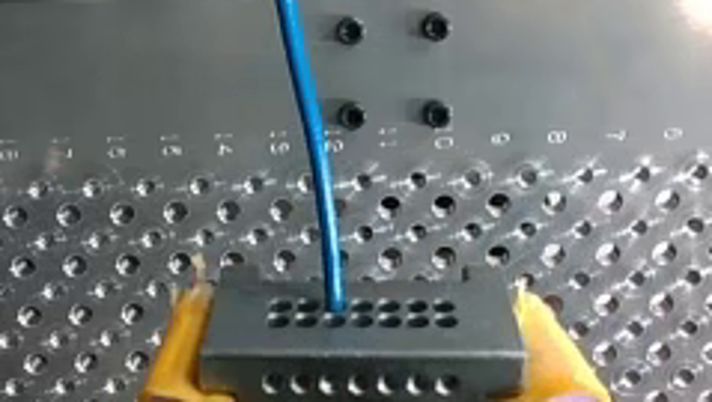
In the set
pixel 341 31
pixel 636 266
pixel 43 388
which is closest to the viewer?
pixel 341 31

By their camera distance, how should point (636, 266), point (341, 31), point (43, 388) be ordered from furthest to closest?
point (43, 388) > point (636, 266) > point (341, 31)

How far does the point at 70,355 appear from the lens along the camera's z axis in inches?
13.82

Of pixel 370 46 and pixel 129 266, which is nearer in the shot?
pixel 370 46

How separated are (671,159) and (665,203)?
0.058 feet

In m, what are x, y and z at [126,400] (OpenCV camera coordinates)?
(-0.091, 0.079, 0.355)

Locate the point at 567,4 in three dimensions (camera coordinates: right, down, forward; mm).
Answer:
(72, -67, 307)

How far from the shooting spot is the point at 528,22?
310 millimetres

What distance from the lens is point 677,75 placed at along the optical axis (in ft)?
1.027

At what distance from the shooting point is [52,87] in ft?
1.056

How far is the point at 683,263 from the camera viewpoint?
0.332m

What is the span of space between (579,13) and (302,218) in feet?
0.401

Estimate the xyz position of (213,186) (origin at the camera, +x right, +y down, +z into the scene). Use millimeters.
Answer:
(-53, -6, 330)

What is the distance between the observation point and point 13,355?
0.352m

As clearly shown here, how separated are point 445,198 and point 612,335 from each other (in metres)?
0.082

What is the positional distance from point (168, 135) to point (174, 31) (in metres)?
0.038

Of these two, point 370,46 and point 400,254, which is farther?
point 400,254

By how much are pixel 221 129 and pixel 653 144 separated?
0.507ft

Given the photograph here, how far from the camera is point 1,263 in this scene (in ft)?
1.119

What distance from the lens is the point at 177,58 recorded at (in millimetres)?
317

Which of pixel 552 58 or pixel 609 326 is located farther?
pixel 609 326

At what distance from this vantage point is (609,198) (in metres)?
0.330

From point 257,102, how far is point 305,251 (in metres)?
0.059
